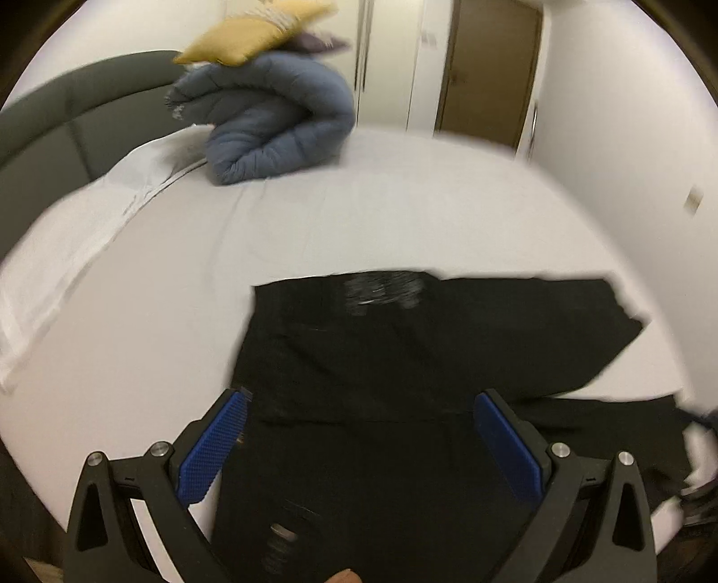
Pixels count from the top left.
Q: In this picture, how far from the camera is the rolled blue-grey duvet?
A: 0.647m
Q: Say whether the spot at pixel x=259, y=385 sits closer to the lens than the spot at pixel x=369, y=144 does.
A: yes
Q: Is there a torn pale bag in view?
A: no
